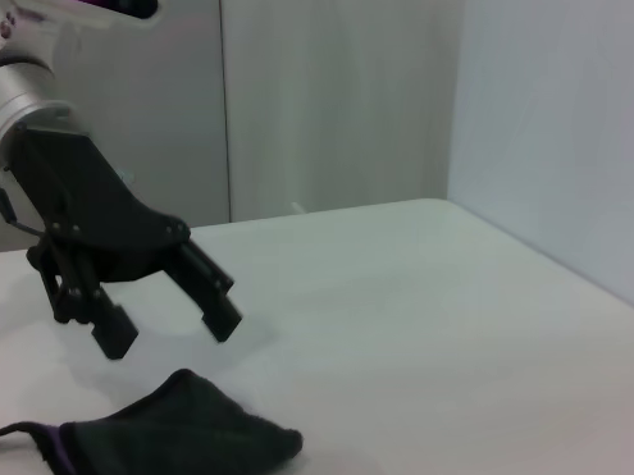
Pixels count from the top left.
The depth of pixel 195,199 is 207.3 cm.
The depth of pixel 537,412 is 49.8 cm.
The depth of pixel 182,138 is 199.6 cm.
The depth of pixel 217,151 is 204.6 cm.
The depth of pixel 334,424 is 47.8 cm.
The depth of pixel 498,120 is 76.6 cm.
